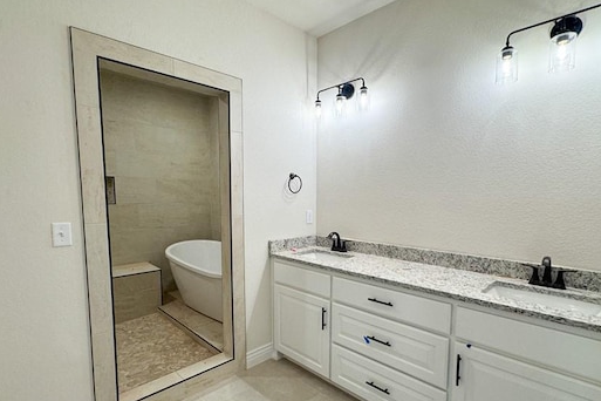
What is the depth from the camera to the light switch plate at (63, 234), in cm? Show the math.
Edge pixels: (61, 222), (61, 247)
Physical size across the view ≈ 12.7 cm
Size in the image = 247 − 222 = 25 px
Focal length ≈ 310 px
Distance from the camera = focal length × physical size / size in the image = 310 × 12.7 / 25 = 157.5 cm
